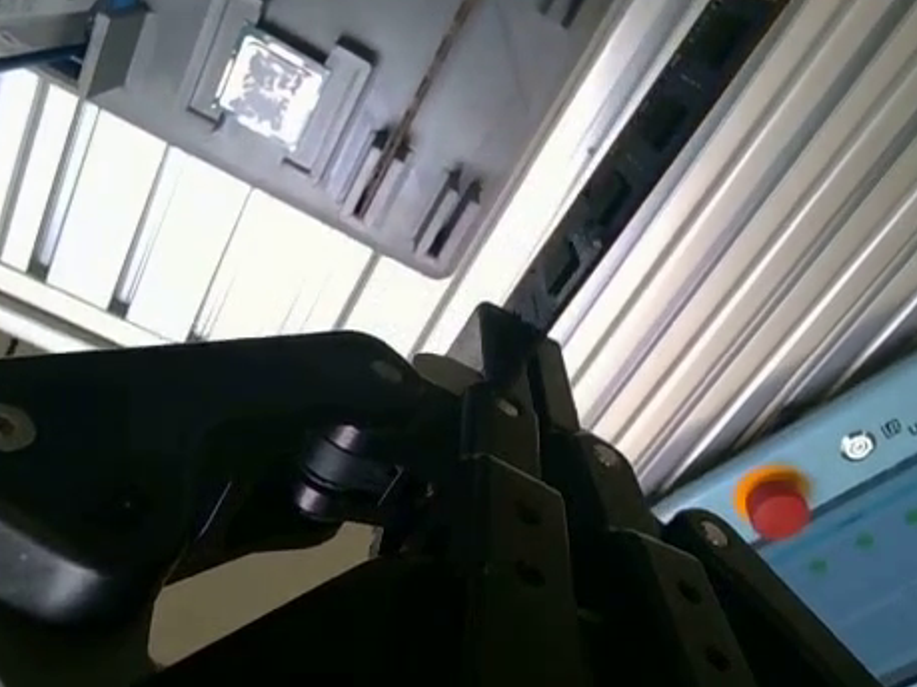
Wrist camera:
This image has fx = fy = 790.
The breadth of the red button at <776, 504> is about 0.028 m.
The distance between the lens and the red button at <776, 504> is 0.384 m.
